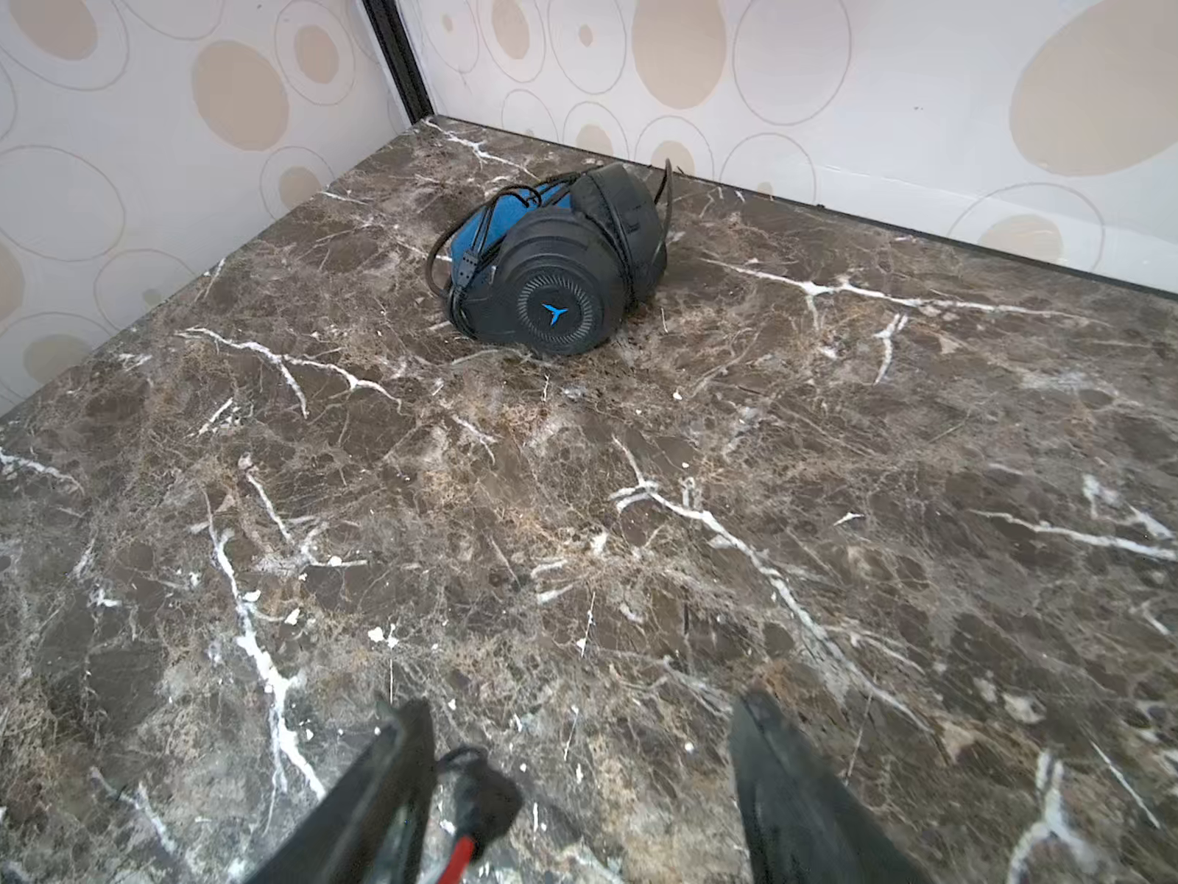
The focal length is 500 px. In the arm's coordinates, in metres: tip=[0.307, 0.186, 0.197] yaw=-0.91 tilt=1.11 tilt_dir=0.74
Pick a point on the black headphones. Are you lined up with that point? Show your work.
Black headphones: at (552, 275)
Going straight down, the gripper lands at: (641, 787)
Offset right in the picture ≈ -0.037 m
Offset up in the picture ≈ 0.272 m
Picture right, in the arm's axes = (cos(yaw), sin(yaw)) = (cos(-0.91), sin(-0.91)) = (0.614, -0.790)
Picture up, in the arm's axes = (-sin(yaw), cos(yaw)) = (0.790, 0.614)
Move = offset right * picture right + offset up * picture up = -0.037 * (0.614, -0.790) + 0.272 * (0.790, 0.614) = (0.192, 0.196) m
Goal = tip + move = (0.307, 0.186) + (0.192, 0.196) = (0.499, 0.382) m
Length of the move = sqrt(0.192^2 + 0.196^2) = 0.274 m
Lined up (within 0.02 m)? 0.274 >= 0.02, so no
